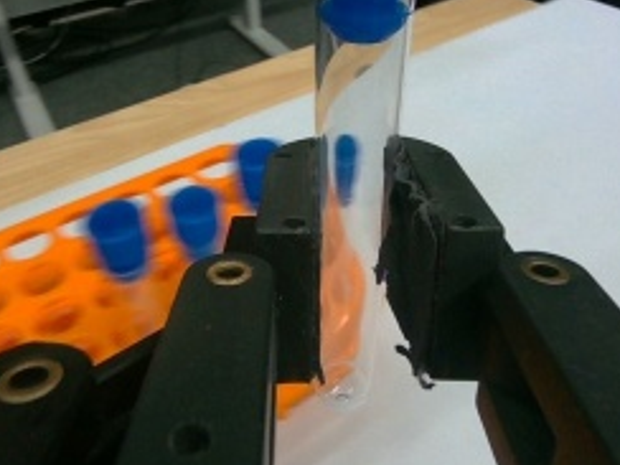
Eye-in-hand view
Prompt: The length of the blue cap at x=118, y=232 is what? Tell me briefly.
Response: 2.3 centimeters, roughly.

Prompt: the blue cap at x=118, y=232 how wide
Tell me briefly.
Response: The blue cap at x=118, y=232: about 1.2 centimeters.

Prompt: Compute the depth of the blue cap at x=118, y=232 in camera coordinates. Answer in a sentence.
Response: It's about 14.2 centimeters away.

